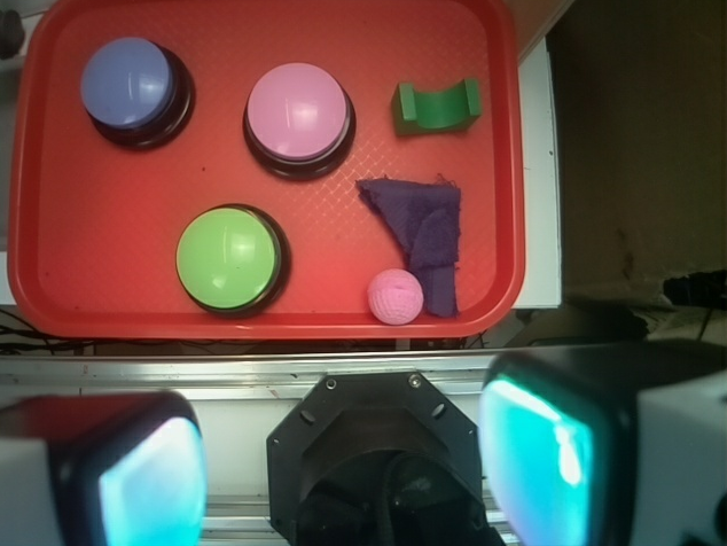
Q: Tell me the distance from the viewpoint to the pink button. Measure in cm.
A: 26.4 centimetres.
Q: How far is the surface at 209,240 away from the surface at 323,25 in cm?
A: 20.1 centimetres.
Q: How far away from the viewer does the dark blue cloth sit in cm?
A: 28.6 centimetres.
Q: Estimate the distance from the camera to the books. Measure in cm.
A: Books not found.
